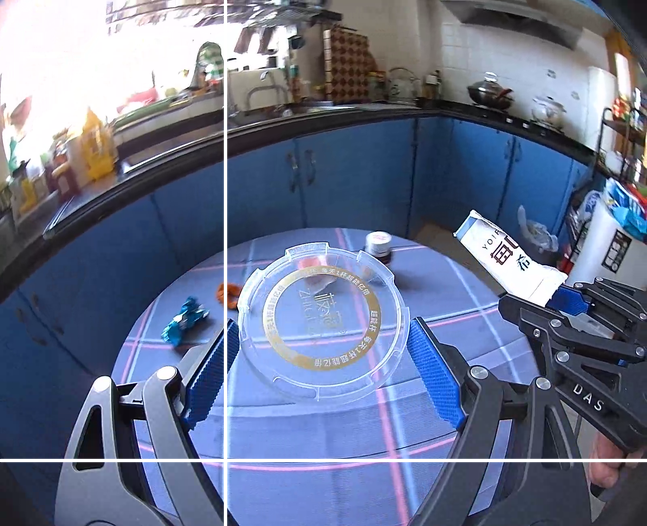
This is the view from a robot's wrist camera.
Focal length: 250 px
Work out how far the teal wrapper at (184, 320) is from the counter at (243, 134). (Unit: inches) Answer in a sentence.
The teal wrapper at (184, 320) and the counter at (243, 134) are 15.9 in apart.
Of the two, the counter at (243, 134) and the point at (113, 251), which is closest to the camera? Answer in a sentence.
From the camera's viewpoint, the closer of the counter at (243, 134) and the point at (113, 251) is the point at (113, 251).
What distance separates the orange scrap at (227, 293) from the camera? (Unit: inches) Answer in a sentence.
From where the picture was taken, the orange scrap at (227, 293) is about 13.4 in away.
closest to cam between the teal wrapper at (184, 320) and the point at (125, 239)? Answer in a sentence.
Comparing the teal wrapper at (184, 320) with the point at (125, 239), the nearer to the camera is the teal wrapper at (184, 320).
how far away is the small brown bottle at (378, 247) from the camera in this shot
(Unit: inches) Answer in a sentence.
The small brown bottle at (378, 247) appears at a camera distance of 12.7 in.
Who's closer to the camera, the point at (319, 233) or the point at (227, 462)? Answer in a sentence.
Checking the point at (319, 233) against the point at (227, 462), the one with less depth is the point at (227, 462).
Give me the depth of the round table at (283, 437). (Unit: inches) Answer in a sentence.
From where the picture was taken, the round table at (283, 437) is about 7.8 in away.
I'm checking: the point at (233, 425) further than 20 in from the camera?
nope
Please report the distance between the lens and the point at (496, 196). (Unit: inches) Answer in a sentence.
From the lens, the point at (496, 196) is about 45.2 in away.
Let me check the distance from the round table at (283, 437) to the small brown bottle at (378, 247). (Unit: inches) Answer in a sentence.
Taking depth into account, the round table at (283, 437) and the small brown bottle at (378, 247) are 10.0 in apart.
